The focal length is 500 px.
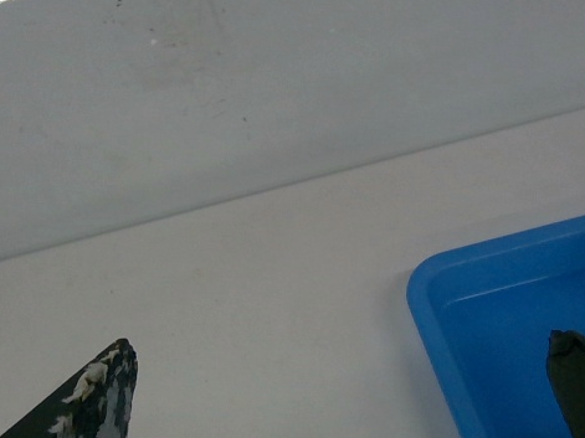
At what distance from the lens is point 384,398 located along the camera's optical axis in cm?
31.1

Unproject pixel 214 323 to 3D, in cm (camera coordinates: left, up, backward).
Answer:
(6.0, -8.0, -38.1)

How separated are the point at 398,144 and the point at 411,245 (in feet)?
0.45

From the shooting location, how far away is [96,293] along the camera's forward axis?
42.8 cm

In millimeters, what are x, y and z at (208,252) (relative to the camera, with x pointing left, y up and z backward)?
(73, -30, -436)

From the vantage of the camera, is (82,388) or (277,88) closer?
(82,388)

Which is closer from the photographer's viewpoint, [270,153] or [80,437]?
[80,437]

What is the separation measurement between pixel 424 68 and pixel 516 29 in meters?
0.09

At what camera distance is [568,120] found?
465mm

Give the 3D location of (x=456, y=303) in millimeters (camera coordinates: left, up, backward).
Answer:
(-114, -59, -345)

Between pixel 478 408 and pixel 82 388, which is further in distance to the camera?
pixel 478 408

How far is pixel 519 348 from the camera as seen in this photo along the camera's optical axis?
314mm

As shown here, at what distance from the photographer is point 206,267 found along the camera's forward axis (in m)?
0.42

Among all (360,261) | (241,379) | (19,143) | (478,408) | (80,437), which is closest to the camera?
(80,437)

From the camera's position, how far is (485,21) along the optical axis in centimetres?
44.9

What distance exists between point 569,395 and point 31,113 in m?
0.46

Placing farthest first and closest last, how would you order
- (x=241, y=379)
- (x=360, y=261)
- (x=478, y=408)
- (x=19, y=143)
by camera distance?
(x=19, y=143), (x=360, y=261), (x=241, y=379), (x=478, y=408)

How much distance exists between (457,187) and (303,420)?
0.777 ft

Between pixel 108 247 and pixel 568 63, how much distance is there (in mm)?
464

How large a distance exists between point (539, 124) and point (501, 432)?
1.004 ft

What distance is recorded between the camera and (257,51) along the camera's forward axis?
1.442 ft

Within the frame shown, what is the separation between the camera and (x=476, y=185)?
0.43m

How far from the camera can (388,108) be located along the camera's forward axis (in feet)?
1.56
